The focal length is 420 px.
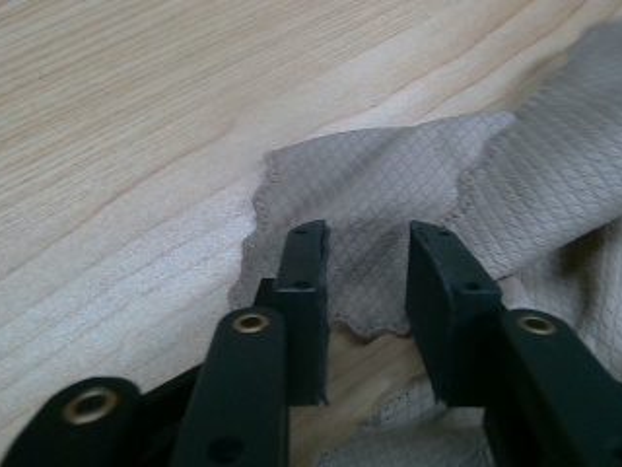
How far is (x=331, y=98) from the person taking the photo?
0.443ft

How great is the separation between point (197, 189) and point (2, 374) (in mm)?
64

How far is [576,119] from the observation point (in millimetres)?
95

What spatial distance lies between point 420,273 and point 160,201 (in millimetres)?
75

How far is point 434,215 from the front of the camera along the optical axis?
10.0 centimetres

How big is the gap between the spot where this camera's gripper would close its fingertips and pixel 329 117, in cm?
4.9

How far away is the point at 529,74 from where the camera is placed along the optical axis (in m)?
0.143

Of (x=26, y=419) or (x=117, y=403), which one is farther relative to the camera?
(x=26, y=419)

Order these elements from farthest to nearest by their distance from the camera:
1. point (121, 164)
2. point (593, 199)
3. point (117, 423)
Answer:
point (121, 164), point (593, 199), point (117, 423)

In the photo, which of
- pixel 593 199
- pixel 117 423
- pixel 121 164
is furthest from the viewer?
pixel 121 164

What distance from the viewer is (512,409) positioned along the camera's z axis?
6.1 cm

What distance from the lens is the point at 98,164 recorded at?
12.3 centimetres

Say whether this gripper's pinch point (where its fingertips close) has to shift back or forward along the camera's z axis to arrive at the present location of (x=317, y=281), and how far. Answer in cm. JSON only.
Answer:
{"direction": "back", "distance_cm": 3.9}

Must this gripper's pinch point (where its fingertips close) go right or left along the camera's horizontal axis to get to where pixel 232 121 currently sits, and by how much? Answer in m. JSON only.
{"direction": "left", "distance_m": 0.038}

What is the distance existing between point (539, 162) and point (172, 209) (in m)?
0.094

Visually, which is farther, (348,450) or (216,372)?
(348,450)

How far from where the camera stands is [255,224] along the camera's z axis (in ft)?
0.372

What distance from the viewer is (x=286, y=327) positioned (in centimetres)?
7.3

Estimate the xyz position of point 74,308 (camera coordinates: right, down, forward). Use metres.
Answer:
(-0.059, 0.019, 0.108)

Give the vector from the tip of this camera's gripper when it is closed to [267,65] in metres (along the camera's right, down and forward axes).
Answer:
(-0.028, -0.063, 0.025)

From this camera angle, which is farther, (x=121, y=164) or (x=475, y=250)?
(x=121, y=164)

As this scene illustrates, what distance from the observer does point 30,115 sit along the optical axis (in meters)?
0.127

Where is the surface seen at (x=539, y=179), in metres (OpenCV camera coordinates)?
(0.051, -0.012, 0.092)

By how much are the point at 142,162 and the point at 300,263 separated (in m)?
0.069

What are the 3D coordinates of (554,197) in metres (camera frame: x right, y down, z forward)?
(0.053, -0.008, 0.090)

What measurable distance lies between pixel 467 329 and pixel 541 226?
3.7 centimetres

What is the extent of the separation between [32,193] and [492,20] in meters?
0.162
